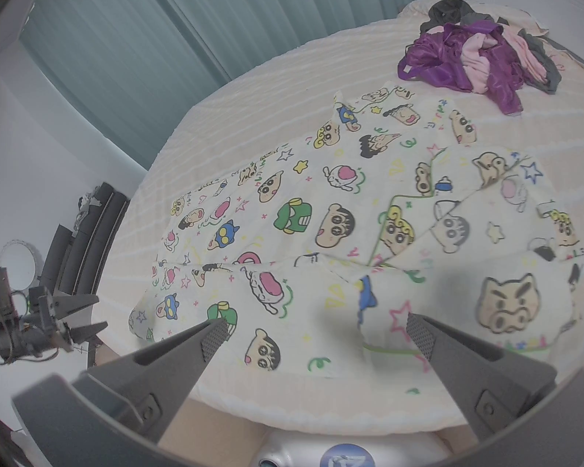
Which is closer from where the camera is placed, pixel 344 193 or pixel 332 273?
pixel 332 273

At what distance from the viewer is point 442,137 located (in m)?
0.178

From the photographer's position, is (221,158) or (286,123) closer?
(286,123)

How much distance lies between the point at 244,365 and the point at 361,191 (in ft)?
0.765

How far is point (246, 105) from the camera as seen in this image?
556 mm

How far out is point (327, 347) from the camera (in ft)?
0.480

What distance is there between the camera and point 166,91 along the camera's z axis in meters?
1.223

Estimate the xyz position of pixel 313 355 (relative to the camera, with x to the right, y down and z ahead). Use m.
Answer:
(0.017, 0.106, 0.149)

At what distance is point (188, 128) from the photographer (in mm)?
815

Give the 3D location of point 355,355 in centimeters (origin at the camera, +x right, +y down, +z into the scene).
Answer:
(4.9, 10.0, 13.3)

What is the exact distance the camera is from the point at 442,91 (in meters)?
0.217

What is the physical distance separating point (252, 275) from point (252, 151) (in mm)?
268

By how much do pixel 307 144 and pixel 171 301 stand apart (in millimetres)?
325

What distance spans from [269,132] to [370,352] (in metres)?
0.415

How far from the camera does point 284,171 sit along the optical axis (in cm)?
28.3

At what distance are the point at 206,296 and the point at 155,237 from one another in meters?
0.304

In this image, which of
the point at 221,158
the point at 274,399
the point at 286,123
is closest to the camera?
the point at 274,399

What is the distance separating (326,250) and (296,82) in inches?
21.38

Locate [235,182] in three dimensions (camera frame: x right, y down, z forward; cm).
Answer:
(-10.4, -9.2, 33.7)

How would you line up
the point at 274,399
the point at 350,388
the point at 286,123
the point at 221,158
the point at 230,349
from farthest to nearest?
the point at 221,158
the point at 286,123
the point at 230,349
the point at 274,399
the point at 350,388

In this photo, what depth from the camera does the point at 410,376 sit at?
0.347 ft

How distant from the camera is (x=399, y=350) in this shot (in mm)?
109
